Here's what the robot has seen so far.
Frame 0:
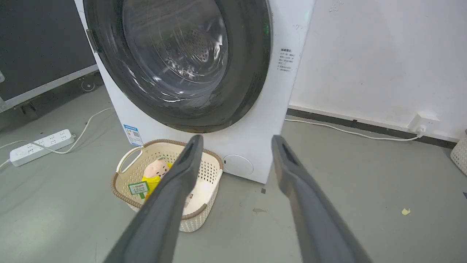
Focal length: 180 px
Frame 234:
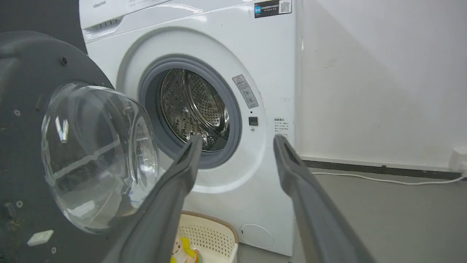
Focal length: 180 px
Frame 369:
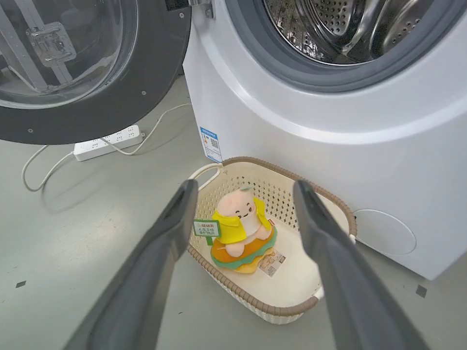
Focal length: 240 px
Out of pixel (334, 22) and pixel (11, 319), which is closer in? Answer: pixel (11, 319)
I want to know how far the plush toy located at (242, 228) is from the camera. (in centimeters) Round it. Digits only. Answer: 43
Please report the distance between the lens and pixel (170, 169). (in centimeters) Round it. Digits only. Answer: 76
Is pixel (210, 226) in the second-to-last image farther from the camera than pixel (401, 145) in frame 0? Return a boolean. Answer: false
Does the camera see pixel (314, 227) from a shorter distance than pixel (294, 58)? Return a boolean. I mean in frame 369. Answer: true
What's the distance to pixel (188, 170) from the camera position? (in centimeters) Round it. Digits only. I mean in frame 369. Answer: 75
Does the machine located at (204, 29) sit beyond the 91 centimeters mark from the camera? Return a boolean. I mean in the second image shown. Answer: false
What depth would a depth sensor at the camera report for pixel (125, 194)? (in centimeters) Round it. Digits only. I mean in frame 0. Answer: 51
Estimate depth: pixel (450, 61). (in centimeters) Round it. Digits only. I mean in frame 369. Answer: 24
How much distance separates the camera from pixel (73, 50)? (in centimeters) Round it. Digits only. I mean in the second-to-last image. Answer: 33
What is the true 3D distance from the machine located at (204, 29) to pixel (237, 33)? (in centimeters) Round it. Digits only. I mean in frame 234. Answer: 8
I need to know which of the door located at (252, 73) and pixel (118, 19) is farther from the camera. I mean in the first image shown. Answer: pixel (118, 19)
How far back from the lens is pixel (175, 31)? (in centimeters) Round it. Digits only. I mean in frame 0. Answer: 47
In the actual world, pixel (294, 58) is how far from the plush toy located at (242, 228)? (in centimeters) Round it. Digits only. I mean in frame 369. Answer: 31
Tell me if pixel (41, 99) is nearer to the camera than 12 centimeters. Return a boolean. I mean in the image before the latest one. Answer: false
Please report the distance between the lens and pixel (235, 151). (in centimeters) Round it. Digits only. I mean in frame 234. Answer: 49
